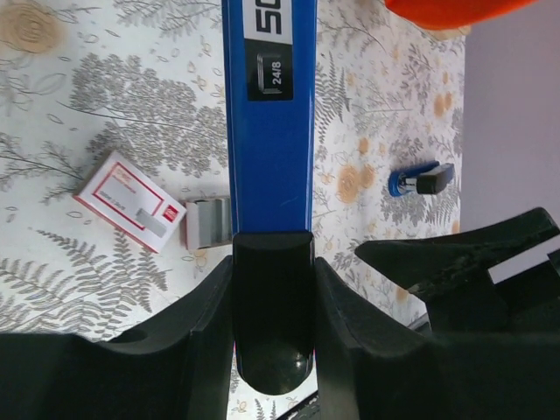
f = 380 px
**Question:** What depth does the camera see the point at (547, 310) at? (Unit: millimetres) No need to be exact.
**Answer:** 210

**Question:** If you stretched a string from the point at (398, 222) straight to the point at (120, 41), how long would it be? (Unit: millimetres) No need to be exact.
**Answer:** 425

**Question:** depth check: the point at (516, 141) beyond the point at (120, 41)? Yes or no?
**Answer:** Yes

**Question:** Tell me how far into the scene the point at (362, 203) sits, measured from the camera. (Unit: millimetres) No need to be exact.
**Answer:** 475

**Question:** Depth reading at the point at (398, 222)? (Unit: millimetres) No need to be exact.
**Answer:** 544

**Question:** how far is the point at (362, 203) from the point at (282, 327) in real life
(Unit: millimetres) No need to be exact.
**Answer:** 375

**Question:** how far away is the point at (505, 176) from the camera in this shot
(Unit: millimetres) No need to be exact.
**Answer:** 700

